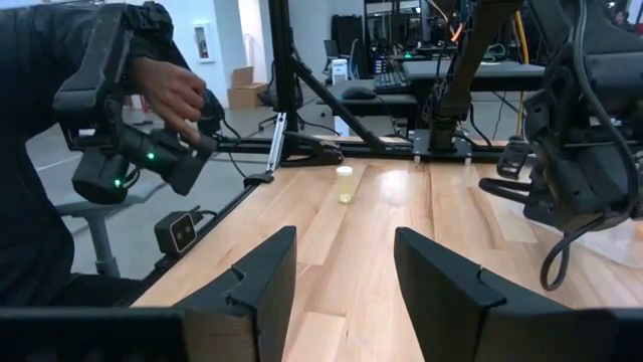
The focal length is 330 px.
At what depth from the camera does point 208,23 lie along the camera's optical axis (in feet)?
15.39

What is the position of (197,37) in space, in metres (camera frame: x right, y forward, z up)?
(-1.796, 4.741, 2.144)

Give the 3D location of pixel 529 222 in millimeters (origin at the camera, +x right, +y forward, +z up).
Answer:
(313, 482, -57)

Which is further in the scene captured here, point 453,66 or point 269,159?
point 269,159

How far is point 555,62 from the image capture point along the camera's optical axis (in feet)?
1.04

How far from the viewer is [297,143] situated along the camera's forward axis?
776 mm

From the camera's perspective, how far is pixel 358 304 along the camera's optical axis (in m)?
0.35

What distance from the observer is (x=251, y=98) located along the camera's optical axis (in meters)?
4.92

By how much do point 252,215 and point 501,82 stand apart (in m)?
1.03

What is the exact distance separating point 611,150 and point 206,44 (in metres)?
5.29

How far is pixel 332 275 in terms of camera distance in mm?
397

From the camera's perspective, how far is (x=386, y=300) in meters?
0.35

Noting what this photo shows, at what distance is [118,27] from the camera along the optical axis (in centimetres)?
36.2

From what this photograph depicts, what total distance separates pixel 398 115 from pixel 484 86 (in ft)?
1.05

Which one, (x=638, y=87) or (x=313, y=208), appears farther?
(x=313, y=208)

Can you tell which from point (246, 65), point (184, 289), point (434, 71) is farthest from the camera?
point (246, 65)

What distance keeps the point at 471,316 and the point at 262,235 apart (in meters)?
0.44
